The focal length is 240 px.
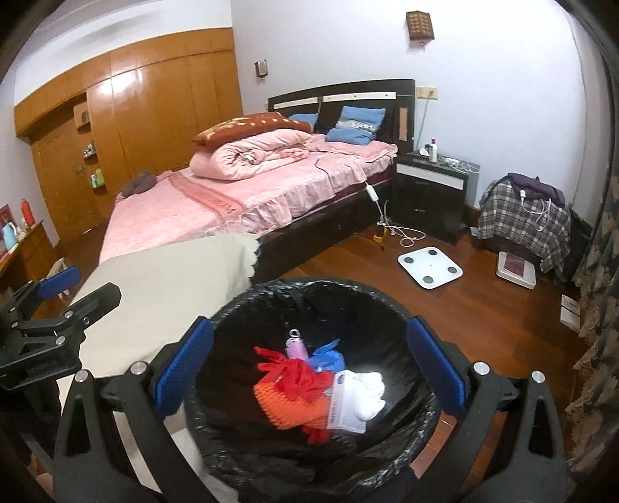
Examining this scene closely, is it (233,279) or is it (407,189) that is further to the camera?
(407,189)

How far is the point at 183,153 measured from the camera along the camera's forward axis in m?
2.80

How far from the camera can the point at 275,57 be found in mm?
2080

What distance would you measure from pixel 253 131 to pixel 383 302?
1.23 meters

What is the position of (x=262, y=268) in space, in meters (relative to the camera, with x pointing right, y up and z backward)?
(-0.233, -0.072, -1.150)

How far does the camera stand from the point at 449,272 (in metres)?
1.08

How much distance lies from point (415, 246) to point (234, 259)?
3.685 ft

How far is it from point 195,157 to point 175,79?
2.15 metres

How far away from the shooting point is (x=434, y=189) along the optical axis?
4.011 feet

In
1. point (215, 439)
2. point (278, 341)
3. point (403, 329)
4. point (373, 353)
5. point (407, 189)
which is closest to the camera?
point (215, 439)

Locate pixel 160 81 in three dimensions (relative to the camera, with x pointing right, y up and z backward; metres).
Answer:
(-2.026, 2.330, -2.068)

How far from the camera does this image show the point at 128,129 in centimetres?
210.0

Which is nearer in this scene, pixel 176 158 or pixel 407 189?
pixel 407 189

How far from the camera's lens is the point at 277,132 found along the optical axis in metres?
1.30

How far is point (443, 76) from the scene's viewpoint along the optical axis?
107.0 centimetres

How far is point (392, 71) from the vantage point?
1317 millimetres

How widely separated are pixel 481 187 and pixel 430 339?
1683 mm
